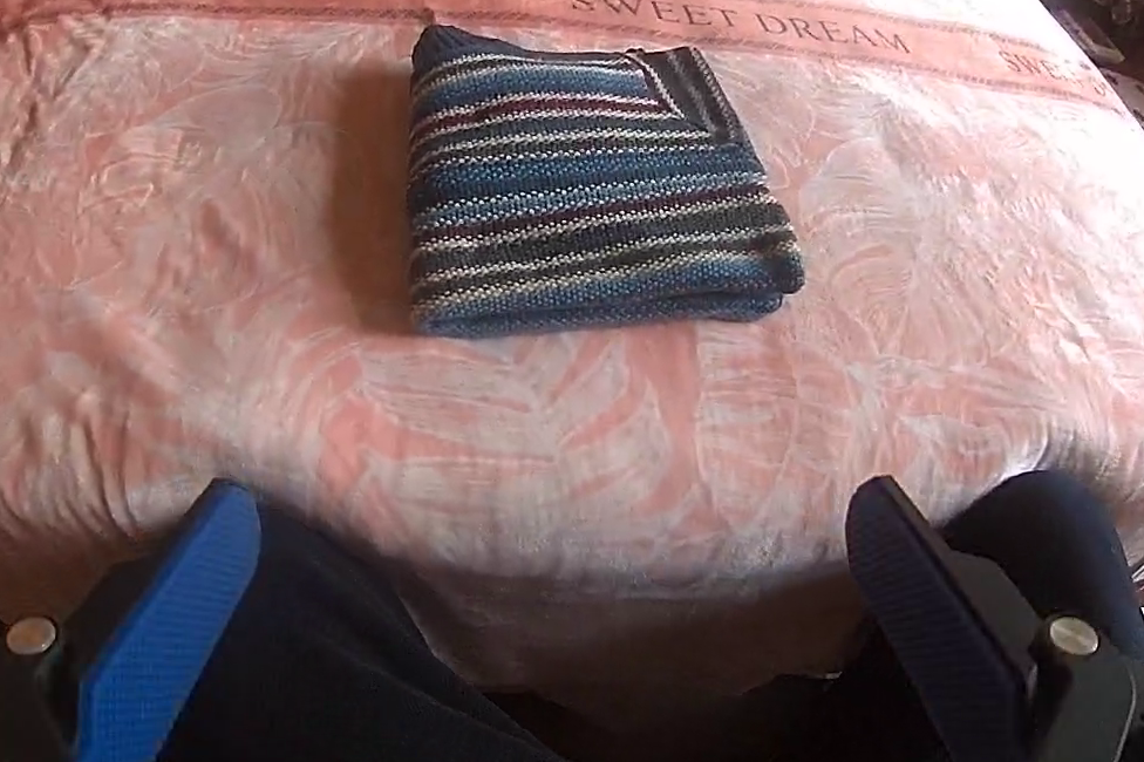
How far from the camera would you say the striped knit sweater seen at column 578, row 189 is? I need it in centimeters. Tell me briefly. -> About 49.5 centimeters from the camera.
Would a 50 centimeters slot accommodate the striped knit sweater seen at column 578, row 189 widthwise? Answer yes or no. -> yes
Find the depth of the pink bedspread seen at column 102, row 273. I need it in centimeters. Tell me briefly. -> Estimated at 47.7 centimeters.
